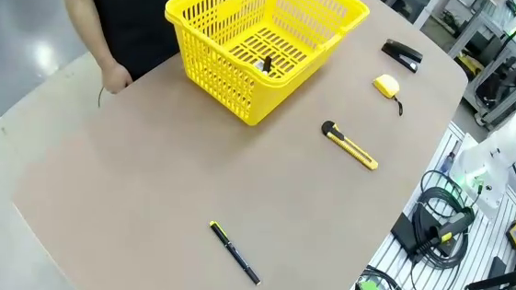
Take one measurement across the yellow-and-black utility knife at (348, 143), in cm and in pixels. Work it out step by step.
Physical span: about 14.6 cm
Edge pixels: (323, 123), (377, 167)
Span in the image = sqrt((377 - 323)^2 + (167 - 123)^2) = 70 px
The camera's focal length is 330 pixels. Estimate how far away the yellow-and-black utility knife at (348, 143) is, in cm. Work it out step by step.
Depth = focal length * physical span / span in the image = 330 * 14.6 / 70 = 68.8 cm
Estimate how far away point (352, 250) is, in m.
0.59
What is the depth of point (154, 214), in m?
0.56
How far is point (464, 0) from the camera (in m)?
2.61
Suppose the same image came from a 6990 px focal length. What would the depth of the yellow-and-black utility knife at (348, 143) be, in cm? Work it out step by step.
Depth = focal length * physical span / span in the image = 6990 * 14.6 / 70 = 1457.9 cm
